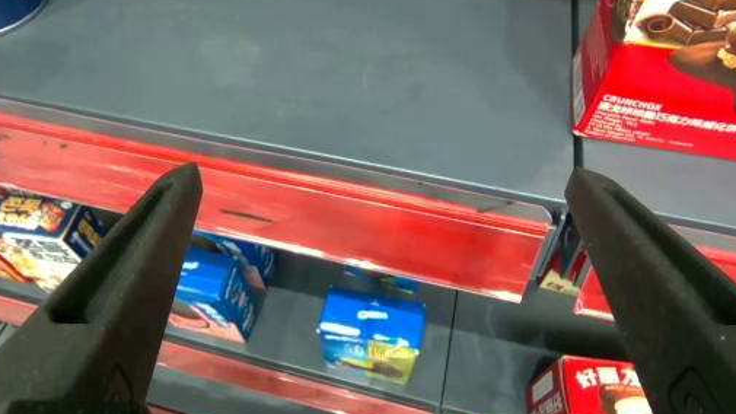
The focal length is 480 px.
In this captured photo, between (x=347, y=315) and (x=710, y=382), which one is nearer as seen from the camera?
(x=710, y=382)

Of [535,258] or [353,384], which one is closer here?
[535,258]

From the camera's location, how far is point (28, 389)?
6.2cm

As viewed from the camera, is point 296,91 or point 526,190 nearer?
point 526,190

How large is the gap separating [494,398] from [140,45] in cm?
51.1

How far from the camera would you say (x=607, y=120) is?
202 mm

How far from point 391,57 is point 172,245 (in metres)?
0.172

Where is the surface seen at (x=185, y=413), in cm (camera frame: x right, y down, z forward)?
(-26.1, 29.5, 67.9)

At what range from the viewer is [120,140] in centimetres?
21.7

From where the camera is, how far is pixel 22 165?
0.235 m

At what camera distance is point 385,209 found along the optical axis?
0.204 metres

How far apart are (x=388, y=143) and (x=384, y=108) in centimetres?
2.1

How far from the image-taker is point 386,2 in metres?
0.264

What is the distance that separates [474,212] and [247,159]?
0.332 ft

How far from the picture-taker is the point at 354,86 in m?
0.230

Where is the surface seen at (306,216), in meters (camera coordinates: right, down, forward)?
(-0.028, 0.004, 0.216)

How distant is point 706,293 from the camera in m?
0.086
